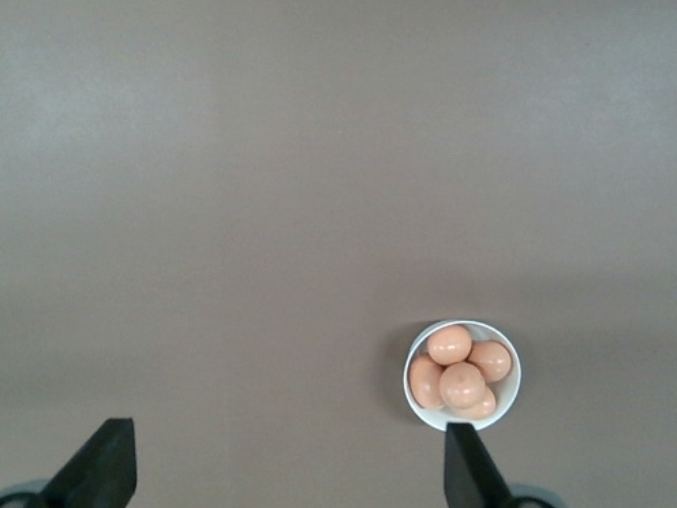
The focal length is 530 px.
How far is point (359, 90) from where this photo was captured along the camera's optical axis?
526mm

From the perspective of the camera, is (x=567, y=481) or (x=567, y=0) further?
(x=567, y=481)

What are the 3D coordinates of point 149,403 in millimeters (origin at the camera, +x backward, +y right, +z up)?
(-572, -205, -162)

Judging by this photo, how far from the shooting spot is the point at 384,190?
21.41 inches

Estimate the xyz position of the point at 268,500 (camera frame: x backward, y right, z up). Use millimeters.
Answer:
(-595, -79, -276)

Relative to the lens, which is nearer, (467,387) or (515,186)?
(467,387)

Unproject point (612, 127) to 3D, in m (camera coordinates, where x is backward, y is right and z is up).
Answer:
(-0.541, 0.281, 0.130)

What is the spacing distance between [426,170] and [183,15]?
28.6 centimetres

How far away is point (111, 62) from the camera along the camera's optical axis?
0.51 meters

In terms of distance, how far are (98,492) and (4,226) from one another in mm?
509

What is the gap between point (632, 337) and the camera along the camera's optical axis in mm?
579

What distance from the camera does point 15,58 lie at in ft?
1.67

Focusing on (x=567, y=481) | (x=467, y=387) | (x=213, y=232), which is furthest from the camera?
(x=567, y=481)

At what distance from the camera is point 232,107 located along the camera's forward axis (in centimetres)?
52.5

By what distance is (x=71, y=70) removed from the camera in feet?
1.68

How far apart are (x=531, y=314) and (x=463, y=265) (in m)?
0.09

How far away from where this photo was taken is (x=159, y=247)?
21.47 inches

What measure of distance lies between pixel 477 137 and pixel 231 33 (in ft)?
0.88

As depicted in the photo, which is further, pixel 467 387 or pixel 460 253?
pixel 460 253

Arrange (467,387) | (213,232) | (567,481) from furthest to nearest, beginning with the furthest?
(567,481), (213,232), (467,387)

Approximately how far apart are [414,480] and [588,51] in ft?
1.61

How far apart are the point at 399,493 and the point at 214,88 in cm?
48.2

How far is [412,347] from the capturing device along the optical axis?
53.4 cm
